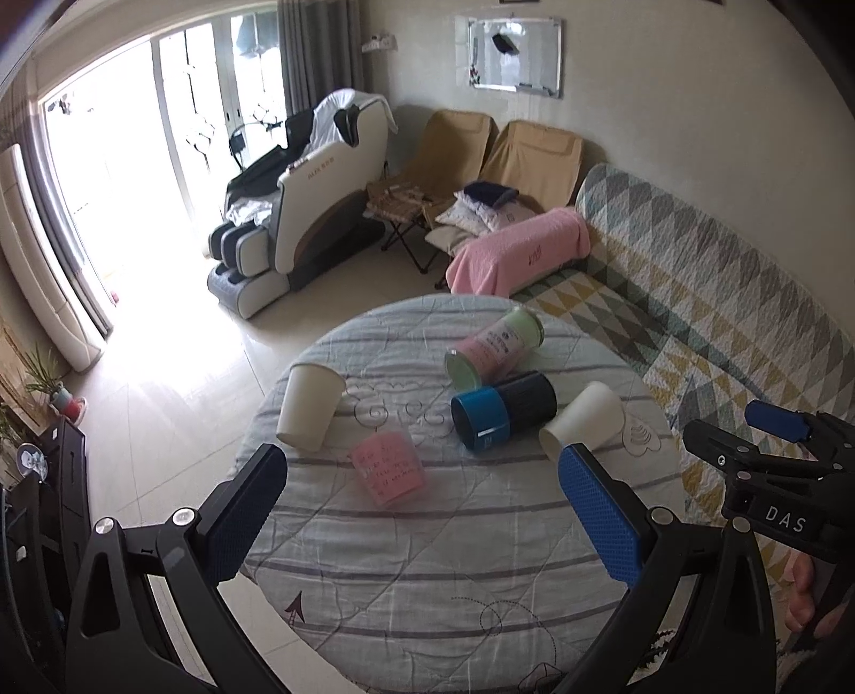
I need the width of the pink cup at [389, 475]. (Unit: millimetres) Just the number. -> 60
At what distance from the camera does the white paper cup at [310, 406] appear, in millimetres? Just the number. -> 344
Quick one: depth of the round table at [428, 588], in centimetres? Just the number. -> 25.2
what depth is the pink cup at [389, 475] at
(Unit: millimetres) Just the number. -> 288
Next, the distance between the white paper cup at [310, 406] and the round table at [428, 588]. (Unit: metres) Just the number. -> 0.226
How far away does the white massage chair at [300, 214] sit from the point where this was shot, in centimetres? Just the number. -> 149.1
